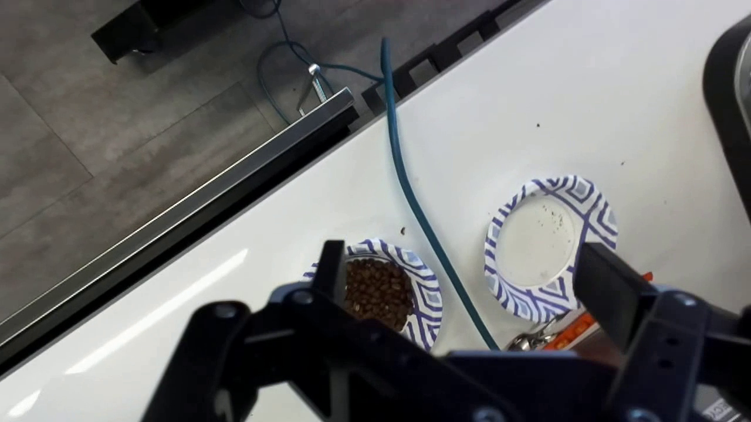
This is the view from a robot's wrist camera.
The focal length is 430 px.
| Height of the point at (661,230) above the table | 0.0 inches. |
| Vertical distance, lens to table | 16.3 inches. |
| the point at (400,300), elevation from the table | 0.7 inches. |
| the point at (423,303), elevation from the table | 1.1 inches. |
